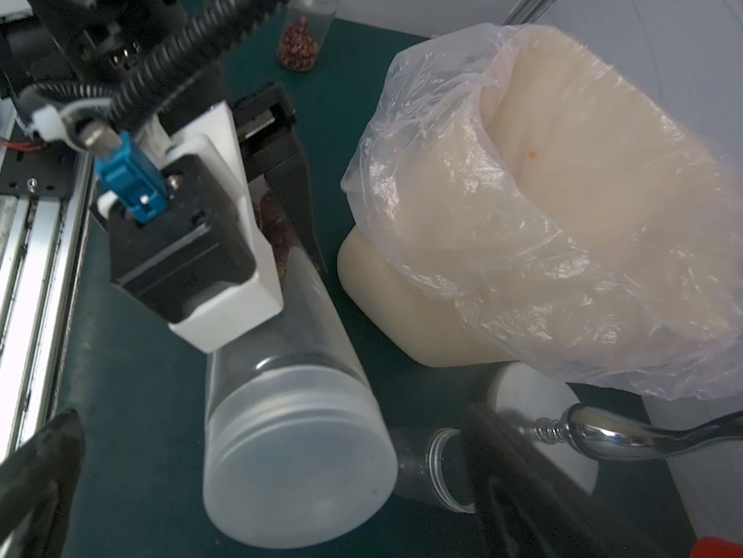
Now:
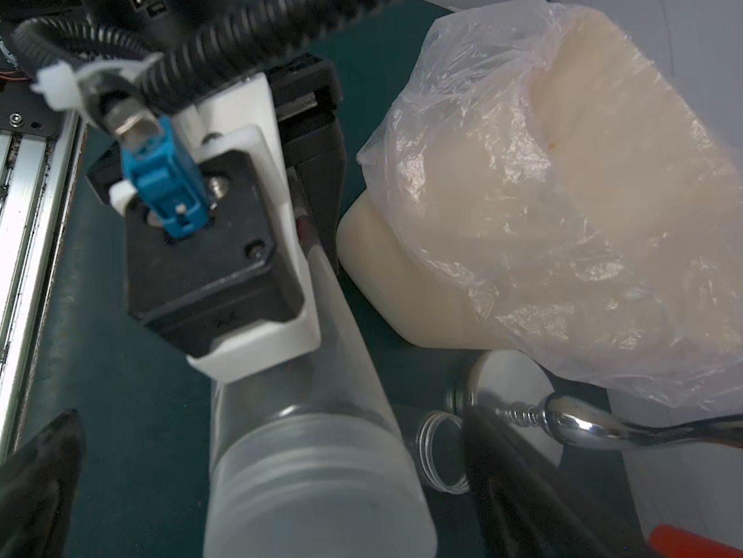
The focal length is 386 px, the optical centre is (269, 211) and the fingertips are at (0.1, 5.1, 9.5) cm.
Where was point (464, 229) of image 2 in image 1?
[437, 241]
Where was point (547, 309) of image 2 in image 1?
[528, 311]
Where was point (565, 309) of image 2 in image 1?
[544, 309]
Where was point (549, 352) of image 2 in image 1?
[539, 356]
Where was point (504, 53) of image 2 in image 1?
[456, 76]
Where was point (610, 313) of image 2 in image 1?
[587, 308]
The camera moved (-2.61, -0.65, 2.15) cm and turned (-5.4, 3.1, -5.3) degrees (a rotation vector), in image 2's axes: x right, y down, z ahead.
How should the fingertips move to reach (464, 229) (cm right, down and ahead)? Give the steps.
In image 1: (437, 241)
Lens distortion: small
With the camera's turn undone = (437, 241) rotated by (5.4, -3.1, 5.3) degrees = (410, 218)
Shift in x = 410 - 464 = -54 px
Pixels from centre = 410 - 269 = 141 px
Depth = (focal length × move right - pixels from centre × move ahead) / shift = (386 × (-2.61) - 141 × 2.15) / (-54) = (-1007.46 - 303.15) / (-54) = -1310.61 / (-54) = 24.3 cm
Right of the camera ≈ 12.2 cm
Down from the camera ≈ 1.0 cm
From the fingertips = (right, down, depth) - fingertips = (12.2, 1.0, 24.3) - (0.1, 5.1, 9.5) = (12.1, -4.1, 14.8) cm
Between the fingers? no
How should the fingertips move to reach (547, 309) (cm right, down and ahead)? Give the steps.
In image 1: (528, 311)
Lens distortion: small
With the camera's turn undone = (528, 311) rotated by (5.4, -3.1, 5.3) degrees = (486, 292)
Shift in x = 486 - 547 = -61 px
Pixels from centre = 486 - 269 = 217 px
Depth = (focal length × move right - pixels from centre × move ahead) / shift = (386 × (-2.61) - 217 × 2.15) / (-61) = (-1007.46 - 466.55) / (-61) = -1474.01 / (-61) = 24.2 cm
Right of the camera ≈ 17.4 cm
Down from the camera ≈ 5.8 cm
From the fingertips = (right, down, depth) - fingertips = (17.4, 5.8, 24.2) - (0.1, 5.1, 9.5) = (17.3, 0.7, 14.7) cm
Between the fingers? no
